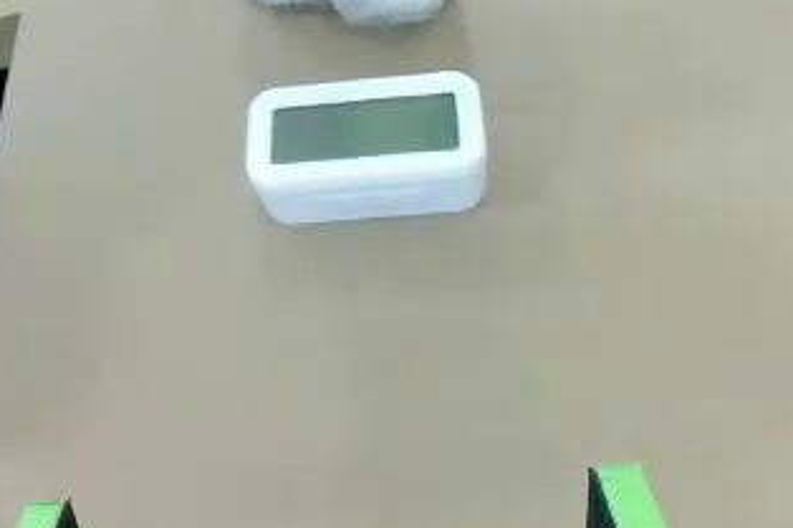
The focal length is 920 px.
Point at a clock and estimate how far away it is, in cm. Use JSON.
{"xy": [367, 150], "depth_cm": 51.5}
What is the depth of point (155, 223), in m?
0.57
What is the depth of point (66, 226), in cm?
58.3
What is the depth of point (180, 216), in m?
0.57
